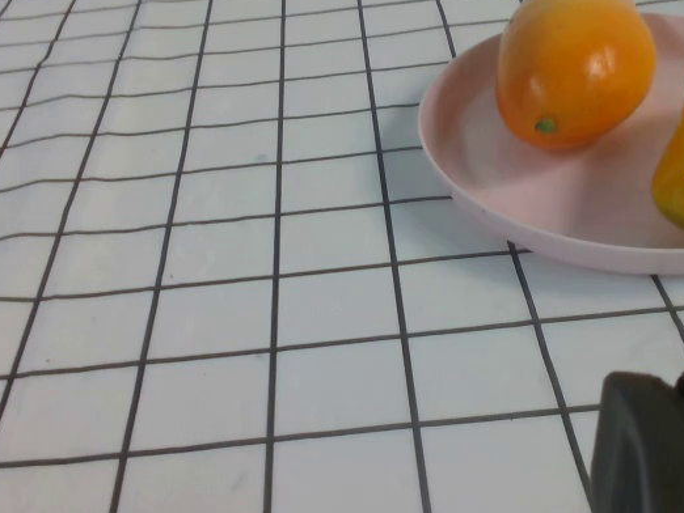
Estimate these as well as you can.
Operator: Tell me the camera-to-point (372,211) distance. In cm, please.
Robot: 34.8 cm
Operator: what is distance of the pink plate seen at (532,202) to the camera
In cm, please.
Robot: 33.6 cm
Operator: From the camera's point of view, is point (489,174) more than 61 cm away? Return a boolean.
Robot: false
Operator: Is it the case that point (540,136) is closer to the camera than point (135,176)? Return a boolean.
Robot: true
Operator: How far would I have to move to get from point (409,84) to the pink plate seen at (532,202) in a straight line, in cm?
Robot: 12.2 cm
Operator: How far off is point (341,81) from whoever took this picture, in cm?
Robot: 43.6 cm
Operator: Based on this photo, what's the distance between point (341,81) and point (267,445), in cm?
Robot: 23.6 cm
